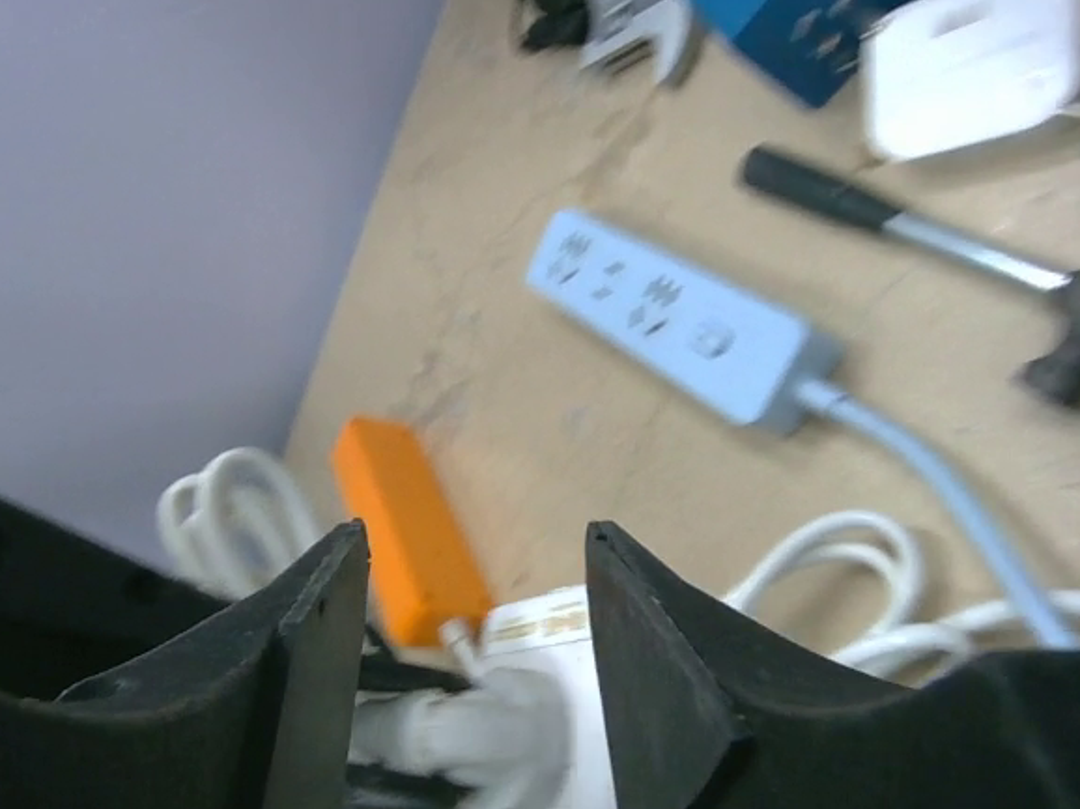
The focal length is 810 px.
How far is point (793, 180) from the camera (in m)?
0.316
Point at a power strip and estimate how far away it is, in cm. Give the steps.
Location: (701, 331)
Opposite edges: (655, 370), (704, 272)
Size in the image = sqrt((704 - 655)^2 + (370 - 272)^2) = 110 px
Actual size: about 4.4 cm
Distance from the camera = focal length * actual size / size in the image = 810 * 4.4 / 110 = 32.4 cm
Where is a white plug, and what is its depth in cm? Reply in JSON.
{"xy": [976, 55], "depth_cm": 25.7}
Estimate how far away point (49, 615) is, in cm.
15.8
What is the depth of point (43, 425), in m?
0.630
